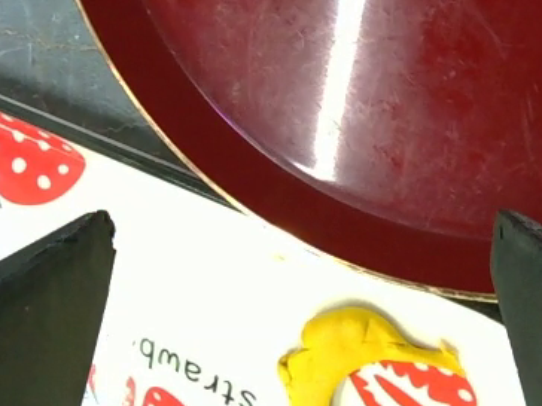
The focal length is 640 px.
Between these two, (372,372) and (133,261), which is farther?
(133,261)

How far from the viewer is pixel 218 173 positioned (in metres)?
0.240

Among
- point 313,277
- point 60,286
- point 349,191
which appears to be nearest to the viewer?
point 60,286

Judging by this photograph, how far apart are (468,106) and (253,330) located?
0.446 feet

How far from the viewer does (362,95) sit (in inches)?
8.81

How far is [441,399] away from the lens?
0.820 feet

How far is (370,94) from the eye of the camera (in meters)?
0.223

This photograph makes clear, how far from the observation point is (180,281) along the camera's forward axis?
295mm

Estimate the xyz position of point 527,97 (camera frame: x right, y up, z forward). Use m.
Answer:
(0.082, 0.034, 0.198)

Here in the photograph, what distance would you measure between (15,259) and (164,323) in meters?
0.199

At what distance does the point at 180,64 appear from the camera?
0.834 feet

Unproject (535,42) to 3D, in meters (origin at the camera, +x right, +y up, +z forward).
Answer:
(0.082, 0.050, 0.191)

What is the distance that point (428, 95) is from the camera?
21.3cm

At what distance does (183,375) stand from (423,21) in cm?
20.0

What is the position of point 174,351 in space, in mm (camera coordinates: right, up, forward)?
(-45, -69, 311)

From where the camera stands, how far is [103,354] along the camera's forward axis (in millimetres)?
337

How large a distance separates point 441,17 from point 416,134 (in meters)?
0.041

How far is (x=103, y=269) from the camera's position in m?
0.146

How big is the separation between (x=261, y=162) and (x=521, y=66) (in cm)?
10.1

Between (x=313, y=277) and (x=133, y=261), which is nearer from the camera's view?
(x=313, y=277)

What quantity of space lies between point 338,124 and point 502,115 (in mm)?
58

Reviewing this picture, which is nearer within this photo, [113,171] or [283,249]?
[283,249]

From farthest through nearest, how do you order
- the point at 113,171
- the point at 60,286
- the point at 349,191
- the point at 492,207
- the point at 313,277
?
the point at 113,171 > the point at 313,277 > the point at 349,191 > the point at 492,207 > the point at 60,286
